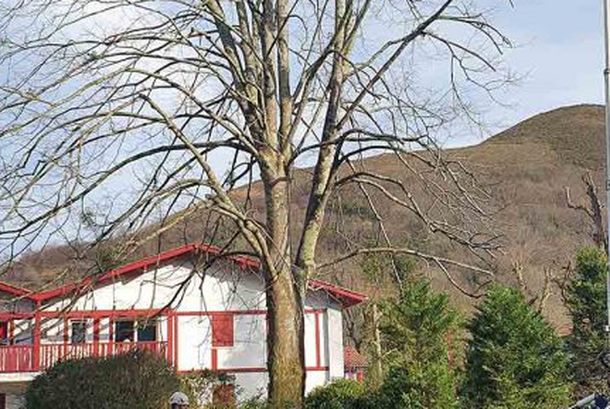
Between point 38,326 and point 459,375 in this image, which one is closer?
point 459,375

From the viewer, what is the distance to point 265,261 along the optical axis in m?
20.6

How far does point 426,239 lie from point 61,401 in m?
16.5

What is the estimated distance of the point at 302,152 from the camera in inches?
858

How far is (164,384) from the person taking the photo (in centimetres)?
1549

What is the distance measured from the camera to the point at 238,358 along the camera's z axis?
138ft

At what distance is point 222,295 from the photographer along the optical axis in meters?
41.7

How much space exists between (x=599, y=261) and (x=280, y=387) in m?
10.9

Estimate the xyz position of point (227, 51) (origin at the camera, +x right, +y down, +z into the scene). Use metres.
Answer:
(-1.56, -3.06, 21.38)

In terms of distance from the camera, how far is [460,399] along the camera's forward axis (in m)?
26.1

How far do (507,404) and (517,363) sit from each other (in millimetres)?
1024

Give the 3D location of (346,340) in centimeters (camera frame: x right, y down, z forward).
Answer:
(246, 816, 6495)

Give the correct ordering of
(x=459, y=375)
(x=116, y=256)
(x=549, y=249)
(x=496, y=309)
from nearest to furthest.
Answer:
(x=116, y=256) → (x=496, y=309) → (x=459, y=375) → (x=549, y=249)

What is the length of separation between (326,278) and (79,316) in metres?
16.5

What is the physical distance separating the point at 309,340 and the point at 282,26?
23.1 metres

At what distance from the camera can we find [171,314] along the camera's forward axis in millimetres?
40426

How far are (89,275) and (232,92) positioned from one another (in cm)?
452

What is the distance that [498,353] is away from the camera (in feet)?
82.6

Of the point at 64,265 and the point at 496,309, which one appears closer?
the point at 64,265

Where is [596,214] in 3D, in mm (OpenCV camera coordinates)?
(9847, 329, 36318)

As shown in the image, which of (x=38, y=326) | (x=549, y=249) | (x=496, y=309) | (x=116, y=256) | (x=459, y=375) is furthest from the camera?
(x=549, y=249)

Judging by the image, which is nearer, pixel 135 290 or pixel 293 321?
pixel 293 321

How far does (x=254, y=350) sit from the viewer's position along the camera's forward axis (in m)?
42.2
